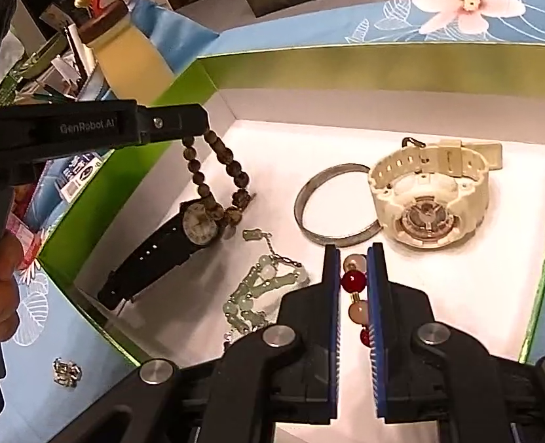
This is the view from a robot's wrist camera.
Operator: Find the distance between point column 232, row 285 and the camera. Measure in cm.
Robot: 25.0
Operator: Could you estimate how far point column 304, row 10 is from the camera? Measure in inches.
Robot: 60.2
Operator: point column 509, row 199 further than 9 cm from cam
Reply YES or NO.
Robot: YES.
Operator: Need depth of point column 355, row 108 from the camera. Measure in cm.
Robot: 25.9
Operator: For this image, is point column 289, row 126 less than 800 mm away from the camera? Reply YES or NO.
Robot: YES.
